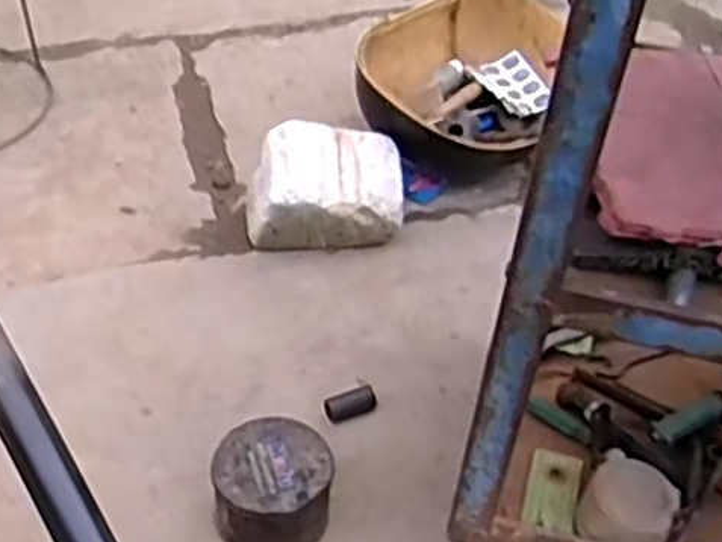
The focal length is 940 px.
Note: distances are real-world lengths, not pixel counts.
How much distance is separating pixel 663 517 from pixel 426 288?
520 mm

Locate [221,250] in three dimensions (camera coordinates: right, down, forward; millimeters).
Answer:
(-205, -30, 1384)

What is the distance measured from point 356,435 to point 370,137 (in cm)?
48.2

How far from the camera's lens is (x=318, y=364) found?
3.952 ft

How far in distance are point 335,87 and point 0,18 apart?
2.195ft

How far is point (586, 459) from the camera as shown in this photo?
967mm

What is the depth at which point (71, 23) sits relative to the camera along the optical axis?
5.832 feet

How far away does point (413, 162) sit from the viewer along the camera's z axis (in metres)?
1.48

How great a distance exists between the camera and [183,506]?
104.6cm

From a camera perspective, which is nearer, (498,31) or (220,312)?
(220,312)

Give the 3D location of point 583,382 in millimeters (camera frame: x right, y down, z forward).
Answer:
(242, 121, 1024)

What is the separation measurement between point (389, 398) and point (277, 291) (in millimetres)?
227

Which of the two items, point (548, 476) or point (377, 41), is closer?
point (548, 476)

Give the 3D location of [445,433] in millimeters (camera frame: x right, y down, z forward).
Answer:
(102, 197, 1134)

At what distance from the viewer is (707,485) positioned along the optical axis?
95.4 cm

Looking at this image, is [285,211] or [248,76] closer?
[285,211]

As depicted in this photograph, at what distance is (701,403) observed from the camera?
100.4cm

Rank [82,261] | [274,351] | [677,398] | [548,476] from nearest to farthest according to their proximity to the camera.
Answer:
[548,476], [677,398], [274,351], [82,261]

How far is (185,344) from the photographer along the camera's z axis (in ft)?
3.99

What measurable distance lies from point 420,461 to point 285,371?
210 millimetres

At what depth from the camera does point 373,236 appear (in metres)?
1.35

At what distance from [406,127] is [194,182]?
0.35 metres

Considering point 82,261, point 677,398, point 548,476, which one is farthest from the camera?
point 82,261
